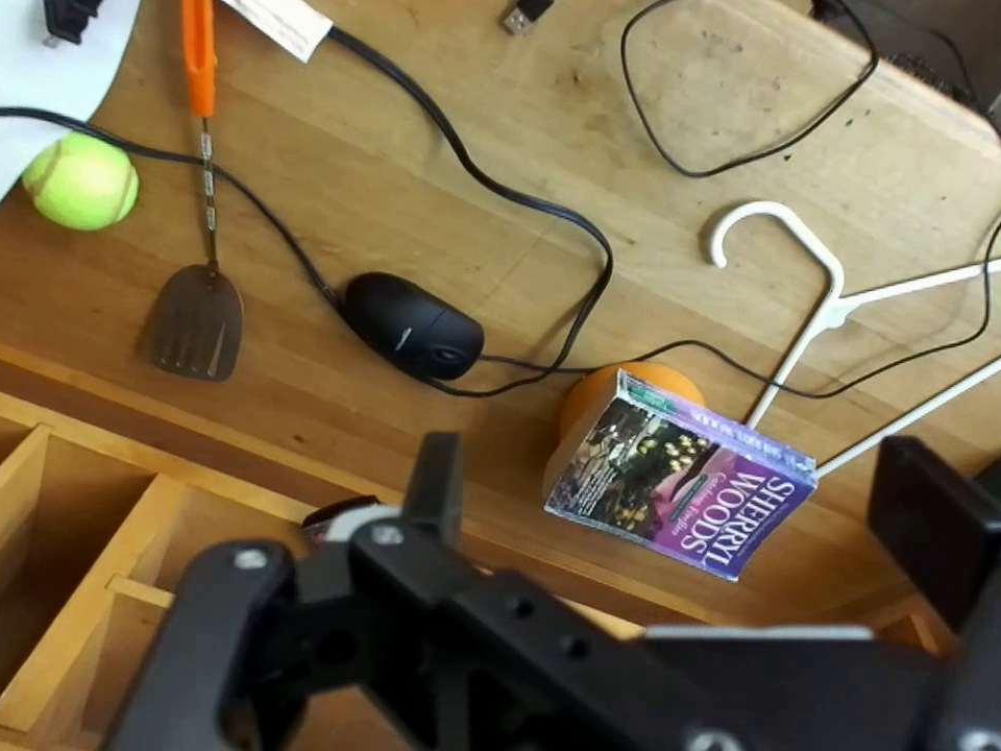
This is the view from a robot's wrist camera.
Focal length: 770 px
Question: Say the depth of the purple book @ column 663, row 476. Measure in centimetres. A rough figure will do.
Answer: 55 cm

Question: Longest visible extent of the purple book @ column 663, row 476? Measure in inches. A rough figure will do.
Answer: 7 in

